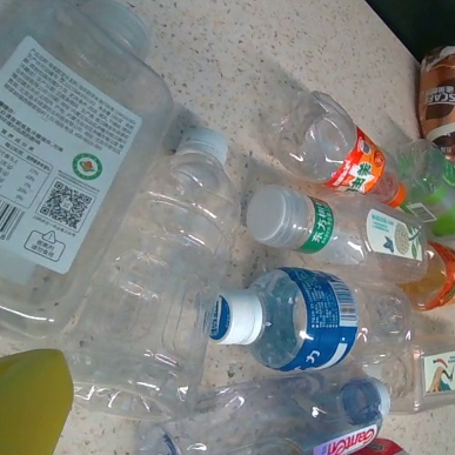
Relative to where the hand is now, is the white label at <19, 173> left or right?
left

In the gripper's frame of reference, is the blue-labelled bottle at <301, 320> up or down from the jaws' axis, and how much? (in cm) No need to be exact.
down: 10

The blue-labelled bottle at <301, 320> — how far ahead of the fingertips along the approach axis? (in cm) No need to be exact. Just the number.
14

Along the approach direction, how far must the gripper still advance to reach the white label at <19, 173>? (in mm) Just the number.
97

